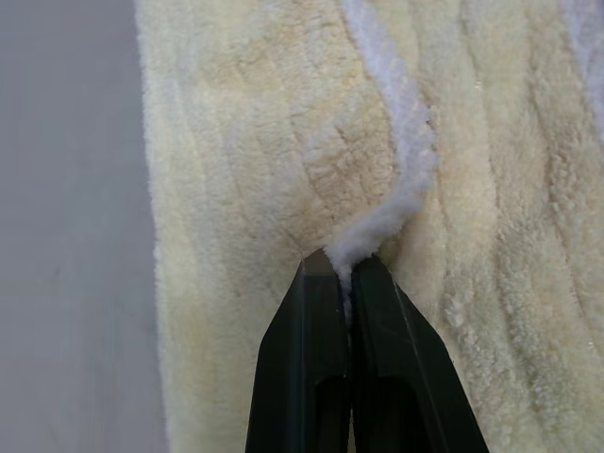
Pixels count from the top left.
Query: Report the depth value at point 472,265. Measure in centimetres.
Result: 8.5 cm
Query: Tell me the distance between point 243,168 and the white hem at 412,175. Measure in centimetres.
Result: 4.7 cm
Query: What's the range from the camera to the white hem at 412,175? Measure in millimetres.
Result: 86 mm
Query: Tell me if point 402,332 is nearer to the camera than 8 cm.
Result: yes
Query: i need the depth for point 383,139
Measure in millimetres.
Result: 90 mm
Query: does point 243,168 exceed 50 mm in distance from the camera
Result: yes
